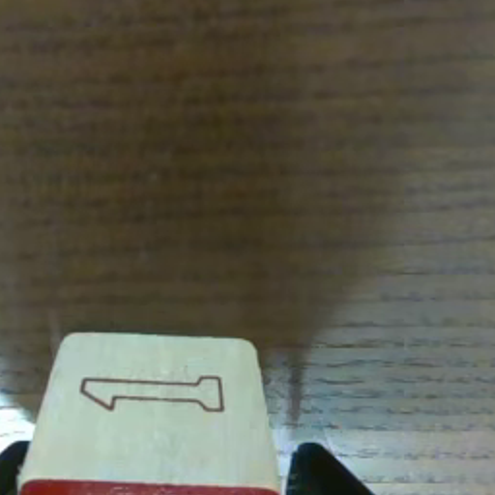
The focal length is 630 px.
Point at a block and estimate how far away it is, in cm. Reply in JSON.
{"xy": [149, 494], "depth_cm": 6.9}
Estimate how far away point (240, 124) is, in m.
0.082
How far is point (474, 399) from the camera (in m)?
0.100
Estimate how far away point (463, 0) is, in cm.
7.5
